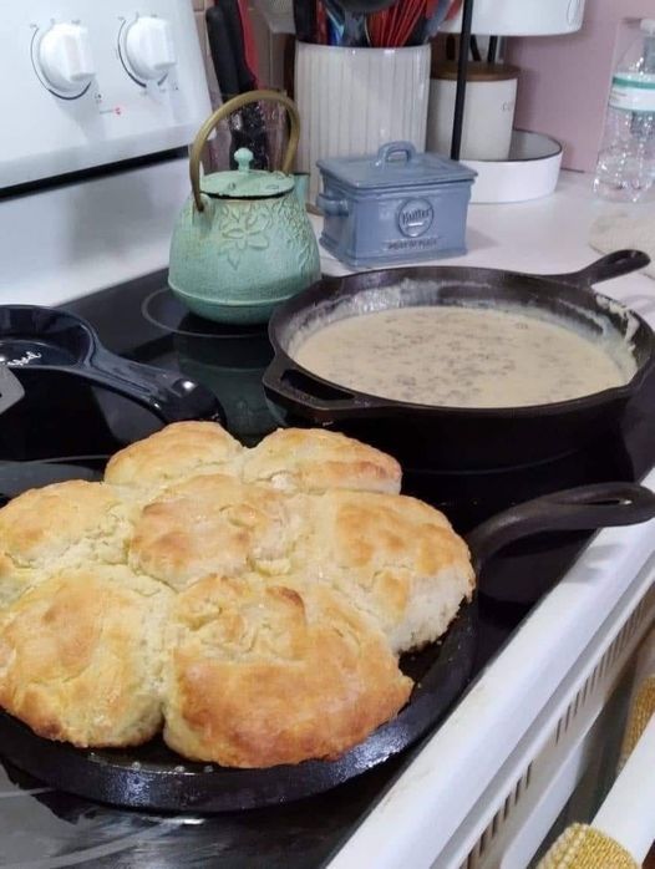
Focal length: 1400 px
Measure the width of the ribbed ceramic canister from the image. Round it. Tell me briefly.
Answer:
Something like 14 centimeters.
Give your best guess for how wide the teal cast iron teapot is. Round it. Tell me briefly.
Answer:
roughly 11 centimeters
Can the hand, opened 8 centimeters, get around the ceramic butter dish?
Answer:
No
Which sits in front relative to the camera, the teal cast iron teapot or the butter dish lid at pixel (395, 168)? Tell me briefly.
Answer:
The teal cast iron teapot, I think.
